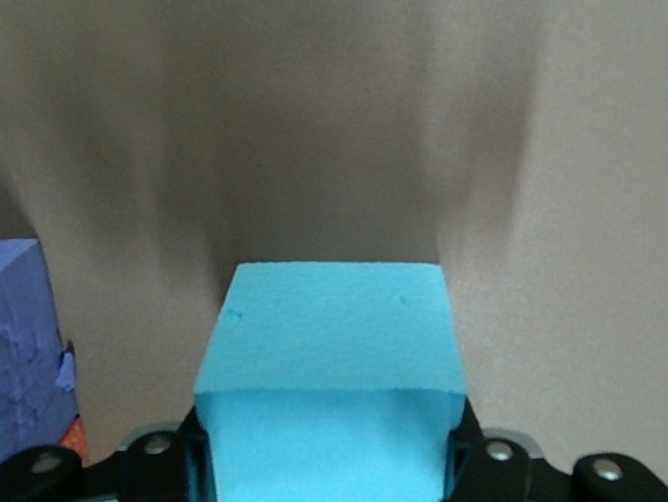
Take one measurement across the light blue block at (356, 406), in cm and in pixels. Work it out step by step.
Real span: about 5.6 cm
Endpoints: (197, 406), (463, 406)
Span in pixels = 463 - 197 = 266 px
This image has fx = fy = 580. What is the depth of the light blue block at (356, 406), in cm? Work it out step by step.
Distance from the camera = focal length * real span / span in pixels = 580 * 5.6 / 266 = 12.2 cm
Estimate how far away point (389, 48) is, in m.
0.152
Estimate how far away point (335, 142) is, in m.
0.160
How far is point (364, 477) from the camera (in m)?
0.129
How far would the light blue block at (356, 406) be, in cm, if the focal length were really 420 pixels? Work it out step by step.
Distance from the camera = focal length * real span / span in pixels = 420 * 5.6 / 266 = 8.8 cm
